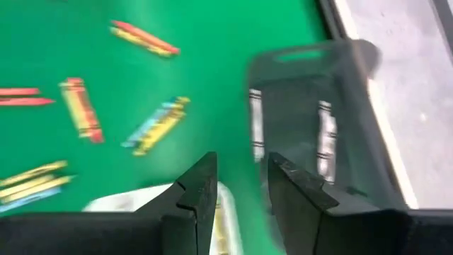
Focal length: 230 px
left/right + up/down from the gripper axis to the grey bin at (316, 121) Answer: 4.2 inches to the right, 1.7 inches down
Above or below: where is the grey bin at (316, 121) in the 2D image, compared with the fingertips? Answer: above
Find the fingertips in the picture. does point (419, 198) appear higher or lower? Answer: lower
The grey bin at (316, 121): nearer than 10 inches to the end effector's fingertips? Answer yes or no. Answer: yes
